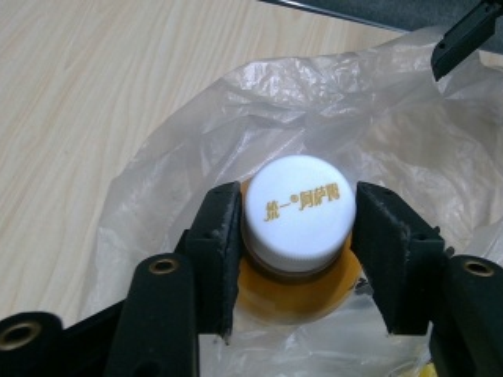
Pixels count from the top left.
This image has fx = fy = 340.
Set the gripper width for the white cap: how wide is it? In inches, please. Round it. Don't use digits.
one inch
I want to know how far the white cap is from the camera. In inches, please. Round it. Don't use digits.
four inches
